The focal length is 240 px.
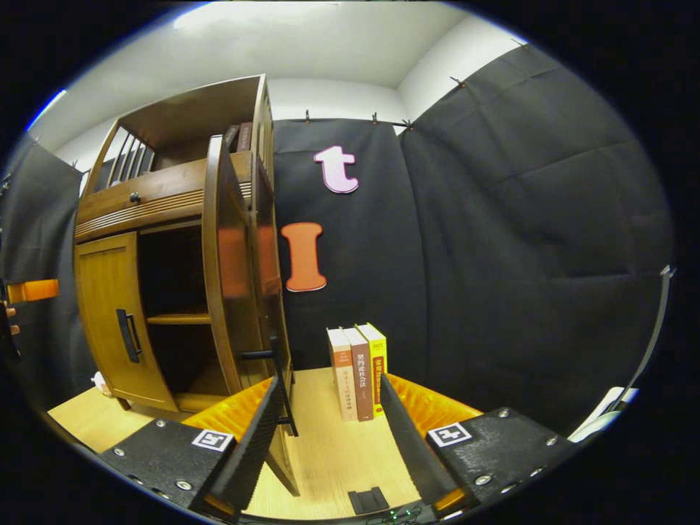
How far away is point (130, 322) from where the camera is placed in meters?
0.34

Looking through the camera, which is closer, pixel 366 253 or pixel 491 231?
pixel 491 231

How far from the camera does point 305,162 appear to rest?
1070 millimetres

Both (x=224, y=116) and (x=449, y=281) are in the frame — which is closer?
(x=224, y=116)

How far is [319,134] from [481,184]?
89.7 cm

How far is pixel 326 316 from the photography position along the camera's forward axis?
101.8cm

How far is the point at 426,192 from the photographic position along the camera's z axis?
3.714 ft

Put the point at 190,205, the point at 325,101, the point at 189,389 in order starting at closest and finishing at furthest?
the point at 190,205, the point at 189,389, the point at 325,101

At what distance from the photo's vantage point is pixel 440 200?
1033 millimetres

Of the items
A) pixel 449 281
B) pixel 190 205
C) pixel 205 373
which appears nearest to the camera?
pixel 190 205

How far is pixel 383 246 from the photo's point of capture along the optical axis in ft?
3.59

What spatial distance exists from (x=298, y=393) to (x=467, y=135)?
4.471ft

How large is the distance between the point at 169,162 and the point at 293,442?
1.30 meters

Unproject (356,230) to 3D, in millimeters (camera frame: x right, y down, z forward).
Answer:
(34, -168, 1080)

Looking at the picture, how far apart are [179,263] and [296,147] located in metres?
0.87

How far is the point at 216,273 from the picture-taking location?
0.479 feet

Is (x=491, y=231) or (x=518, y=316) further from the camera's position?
(x=491, y=231)

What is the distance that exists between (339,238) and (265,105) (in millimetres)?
717

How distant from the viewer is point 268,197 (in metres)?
0.67

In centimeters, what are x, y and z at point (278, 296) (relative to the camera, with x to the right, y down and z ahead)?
(-23.2, 12.7, 73.1)

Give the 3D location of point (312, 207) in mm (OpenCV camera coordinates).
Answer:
(-172, -293, 1050)

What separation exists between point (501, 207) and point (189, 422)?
94.2 centimetres

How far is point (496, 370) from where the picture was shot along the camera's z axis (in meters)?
0.67
